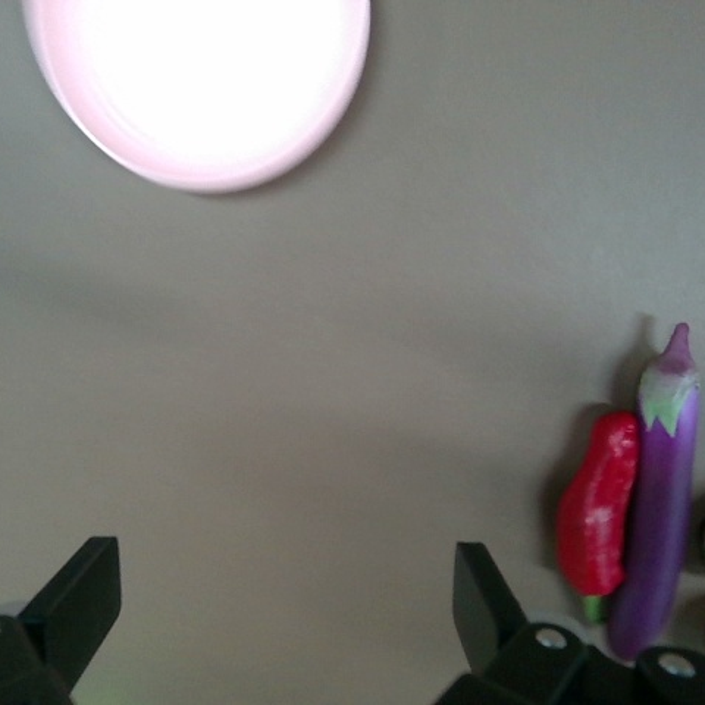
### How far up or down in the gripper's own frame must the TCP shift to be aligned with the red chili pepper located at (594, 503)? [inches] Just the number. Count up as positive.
-2.2

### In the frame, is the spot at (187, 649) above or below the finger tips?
Below.

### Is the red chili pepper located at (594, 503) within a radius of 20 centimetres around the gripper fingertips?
No.

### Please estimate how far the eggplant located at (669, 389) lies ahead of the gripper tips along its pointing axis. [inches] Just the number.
8.0

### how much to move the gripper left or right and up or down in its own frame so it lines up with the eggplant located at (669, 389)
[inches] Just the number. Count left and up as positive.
(-9.1, 1.0)

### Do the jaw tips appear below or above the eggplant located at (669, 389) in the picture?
Below.

